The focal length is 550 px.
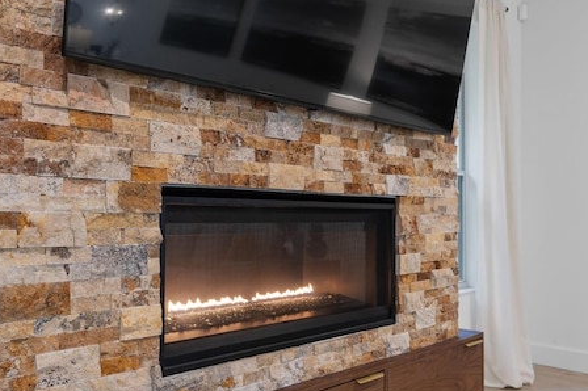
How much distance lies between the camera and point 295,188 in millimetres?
1800

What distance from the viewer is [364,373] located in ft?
6.37

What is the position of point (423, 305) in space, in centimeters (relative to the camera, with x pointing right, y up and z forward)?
(54, -46, 235)

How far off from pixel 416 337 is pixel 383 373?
331 mm

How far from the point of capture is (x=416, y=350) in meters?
2.25

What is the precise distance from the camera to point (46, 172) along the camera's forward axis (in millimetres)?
1199

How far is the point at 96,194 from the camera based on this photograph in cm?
128

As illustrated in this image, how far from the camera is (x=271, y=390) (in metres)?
1.68

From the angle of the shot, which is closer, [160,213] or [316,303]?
[160,213]

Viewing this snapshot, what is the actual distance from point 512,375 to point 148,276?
2.96 metres

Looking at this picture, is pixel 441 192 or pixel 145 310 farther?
pixel 441 192

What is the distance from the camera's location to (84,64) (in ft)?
4.20

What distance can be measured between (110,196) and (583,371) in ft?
12.5

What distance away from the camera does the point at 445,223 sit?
252cm

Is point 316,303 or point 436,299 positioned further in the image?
point 436,299

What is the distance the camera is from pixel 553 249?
13.7 ft

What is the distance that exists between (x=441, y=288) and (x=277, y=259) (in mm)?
919

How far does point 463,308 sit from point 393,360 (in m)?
1.72

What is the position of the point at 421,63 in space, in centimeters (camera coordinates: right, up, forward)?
(50, 52, 227)

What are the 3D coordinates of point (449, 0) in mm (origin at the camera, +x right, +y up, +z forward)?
(615, 775, 2310)

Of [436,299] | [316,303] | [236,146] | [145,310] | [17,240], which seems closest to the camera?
[17,240]

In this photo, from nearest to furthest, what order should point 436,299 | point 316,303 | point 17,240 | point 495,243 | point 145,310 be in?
point 17,240, point 145,310, point 316,303, point 436,299, point 495,243

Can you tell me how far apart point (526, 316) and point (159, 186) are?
3.66m
